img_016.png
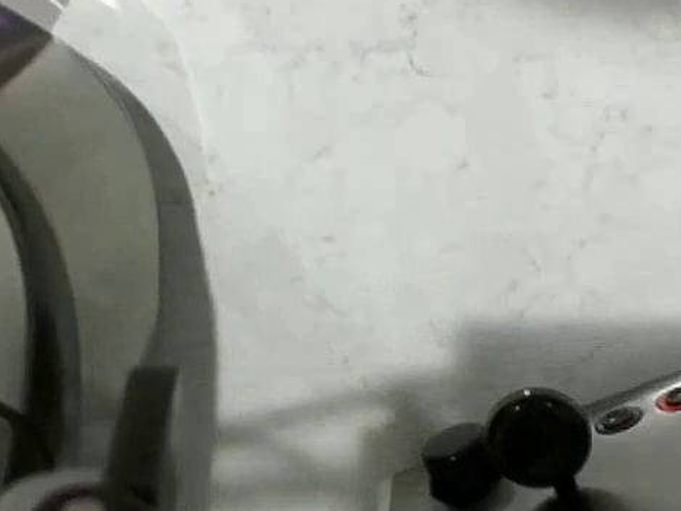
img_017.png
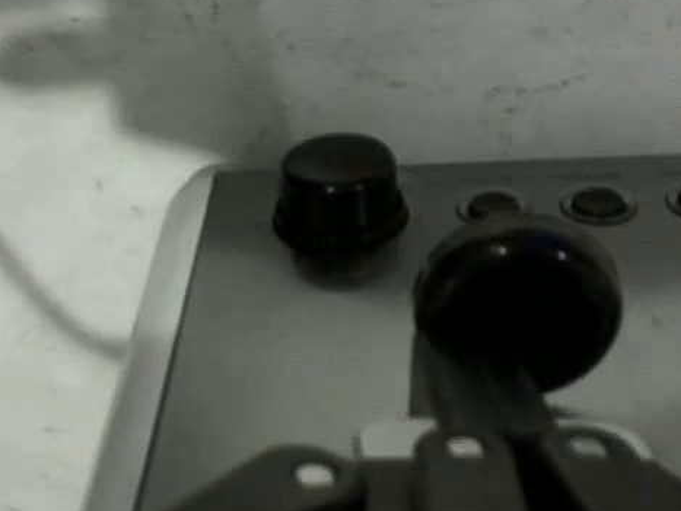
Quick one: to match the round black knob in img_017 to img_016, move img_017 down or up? Down
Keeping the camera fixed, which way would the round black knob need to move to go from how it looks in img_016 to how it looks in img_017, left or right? Left
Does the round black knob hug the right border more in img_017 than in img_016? No
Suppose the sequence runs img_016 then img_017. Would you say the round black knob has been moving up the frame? Yes
